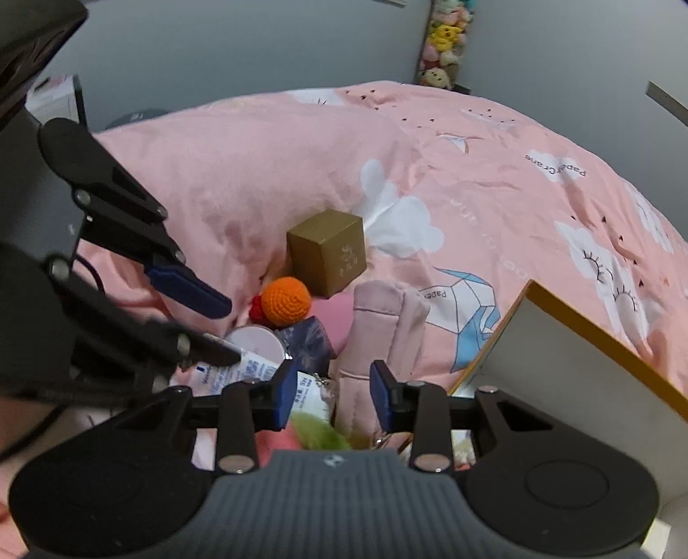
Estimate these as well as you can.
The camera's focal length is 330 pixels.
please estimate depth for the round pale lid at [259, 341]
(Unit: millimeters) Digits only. 262
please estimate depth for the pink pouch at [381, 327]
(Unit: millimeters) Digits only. 198
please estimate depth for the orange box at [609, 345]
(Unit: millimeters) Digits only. 191
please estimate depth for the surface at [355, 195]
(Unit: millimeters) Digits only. 360
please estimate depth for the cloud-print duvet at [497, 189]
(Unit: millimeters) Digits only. 503
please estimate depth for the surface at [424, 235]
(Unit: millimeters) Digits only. 366
